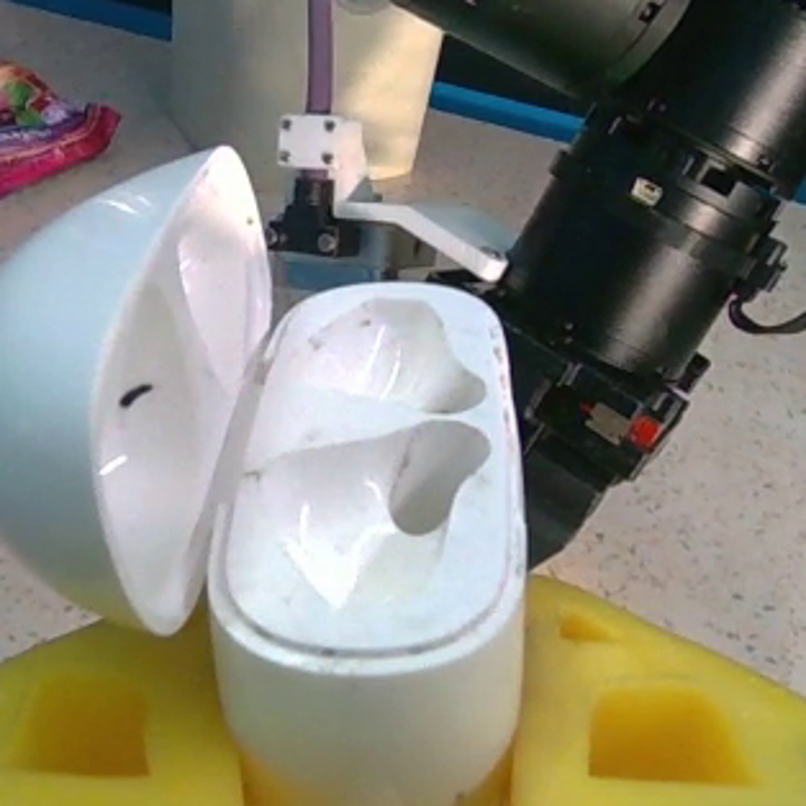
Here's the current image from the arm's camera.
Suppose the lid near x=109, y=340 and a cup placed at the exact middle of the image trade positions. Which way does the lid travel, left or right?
Right

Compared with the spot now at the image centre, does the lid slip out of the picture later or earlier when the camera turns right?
Earlier

